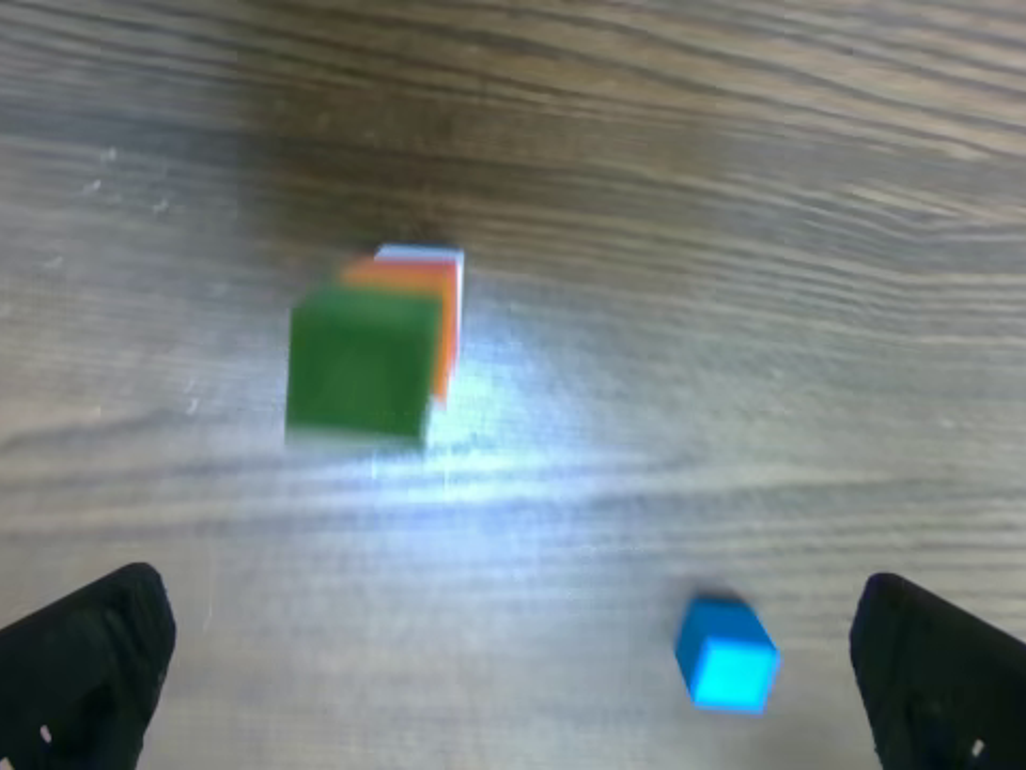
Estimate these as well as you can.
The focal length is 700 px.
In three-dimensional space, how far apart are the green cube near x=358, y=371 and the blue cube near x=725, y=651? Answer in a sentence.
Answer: The blue cube near x=725, y=651 lies at a distance from the green cube near x=358, y=371 of about 181 mm.
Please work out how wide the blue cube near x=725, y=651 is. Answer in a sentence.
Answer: The span of the blue cube near x=725, y=651 from edge to edge is 37 mm.
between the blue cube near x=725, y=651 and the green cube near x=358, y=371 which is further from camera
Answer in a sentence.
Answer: Depth comparison of the blue cube near x=725, y=651 and the green cube near x=358, y=371: the farther is the blue cube.
